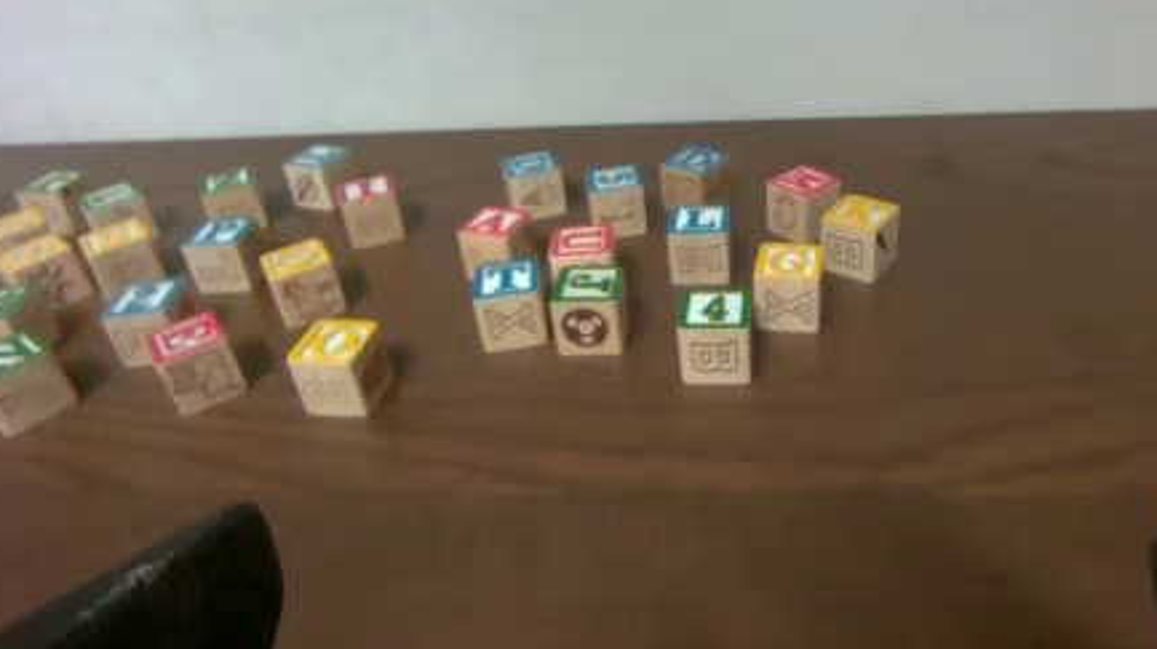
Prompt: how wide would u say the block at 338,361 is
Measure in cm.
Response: 4.1 cm.

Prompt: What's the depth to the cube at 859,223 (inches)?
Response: 16.8 in.

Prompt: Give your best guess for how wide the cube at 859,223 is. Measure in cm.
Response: 3.6 cm.

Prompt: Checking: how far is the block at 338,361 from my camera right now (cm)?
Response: 35.6 cm.

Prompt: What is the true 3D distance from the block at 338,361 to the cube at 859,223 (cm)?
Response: 24.5 cm.

